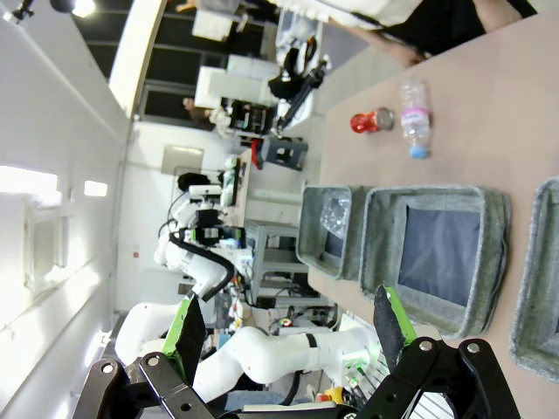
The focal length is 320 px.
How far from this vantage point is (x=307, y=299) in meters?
2.44

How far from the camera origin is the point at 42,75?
1.97 m

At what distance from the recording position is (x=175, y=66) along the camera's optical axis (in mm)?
5259

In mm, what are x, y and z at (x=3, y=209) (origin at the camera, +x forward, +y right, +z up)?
(1688, -1979, 61)

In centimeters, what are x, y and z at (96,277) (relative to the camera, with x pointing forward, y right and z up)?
(388.7, -251.7, -82.5)

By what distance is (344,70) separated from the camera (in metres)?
2.93

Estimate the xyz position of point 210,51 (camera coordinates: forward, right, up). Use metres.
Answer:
(5.391, -1.294, 3.136)

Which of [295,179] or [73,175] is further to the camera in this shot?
[295,179]

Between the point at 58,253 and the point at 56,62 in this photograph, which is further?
the point at 58,253

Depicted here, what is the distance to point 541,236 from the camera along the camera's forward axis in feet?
0.97

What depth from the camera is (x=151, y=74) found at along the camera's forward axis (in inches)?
203.06

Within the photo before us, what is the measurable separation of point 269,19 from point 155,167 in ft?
10.40

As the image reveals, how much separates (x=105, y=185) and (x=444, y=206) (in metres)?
4.87

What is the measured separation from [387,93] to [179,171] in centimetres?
515.2

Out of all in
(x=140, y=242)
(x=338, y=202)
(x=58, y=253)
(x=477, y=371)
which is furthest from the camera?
(x=140, y=242)

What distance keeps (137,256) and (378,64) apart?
15.804 ft

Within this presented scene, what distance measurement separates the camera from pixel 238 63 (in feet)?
16.10

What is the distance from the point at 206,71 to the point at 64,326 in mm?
4359

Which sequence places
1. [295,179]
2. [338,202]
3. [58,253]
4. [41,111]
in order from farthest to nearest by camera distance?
[295,179]
[58,253]
[41,111]
[338,202]

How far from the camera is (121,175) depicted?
513.2cm

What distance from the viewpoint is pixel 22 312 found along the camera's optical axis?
188.5cm

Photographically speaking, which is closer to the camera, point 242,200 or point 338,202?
point 338,202

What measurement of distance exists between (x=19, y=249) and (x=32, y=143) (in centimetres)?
87.8
